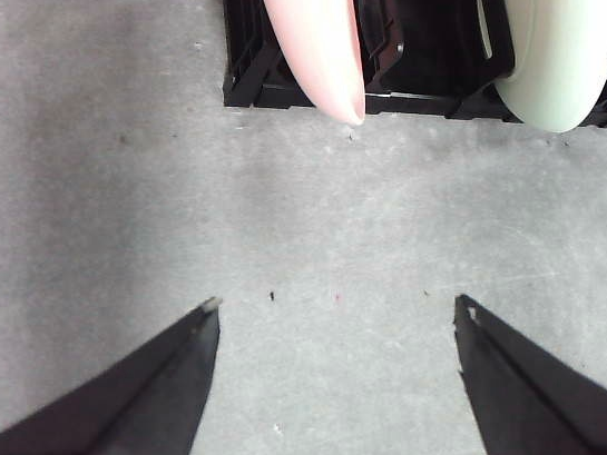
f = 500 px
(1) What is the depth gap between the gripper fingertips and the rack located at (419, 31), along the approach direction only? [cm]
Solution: 30.5 cm from the fingertips.
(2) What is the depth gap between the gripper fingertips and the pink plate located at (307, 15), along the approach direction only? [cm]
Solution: 12.3 cm from the fingertips.
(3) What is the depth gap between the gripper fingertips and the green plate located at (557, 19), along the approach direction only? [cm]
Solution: 16.9 cm from the fingertips.
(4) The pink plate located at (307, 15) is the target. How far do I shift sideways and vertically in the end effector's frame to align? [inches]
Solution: Go 0.5 in to the left and 2.6 in up.
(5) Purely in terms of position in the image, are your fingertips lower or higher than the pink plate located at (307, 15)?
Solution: The fingertips are lower in the image.
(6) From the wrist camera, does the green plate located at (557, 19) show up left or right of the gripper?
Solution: right
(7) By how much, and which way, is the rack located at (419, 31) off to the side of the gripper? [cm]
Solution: 6.2 cm to the right, roughly.
